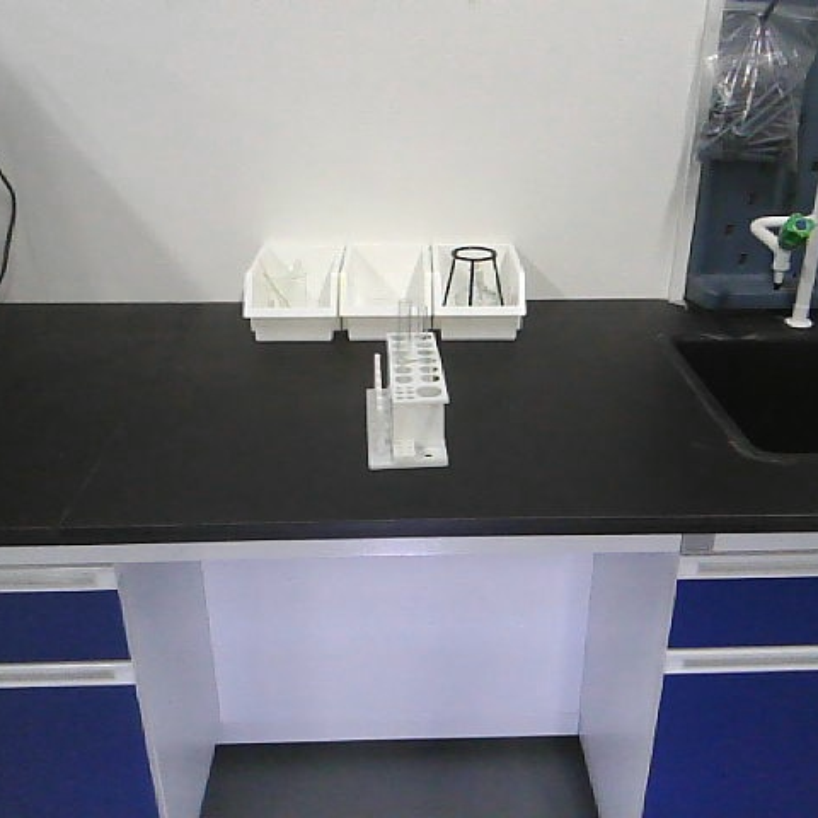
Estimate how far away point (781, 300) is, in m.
1.508
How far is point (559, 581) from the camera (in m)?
1.437
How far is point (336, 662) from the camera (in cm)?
150.6
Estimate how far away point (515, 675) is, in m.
1.526
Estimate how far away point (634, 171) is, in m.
1.515
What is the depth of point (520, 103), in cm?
147.5
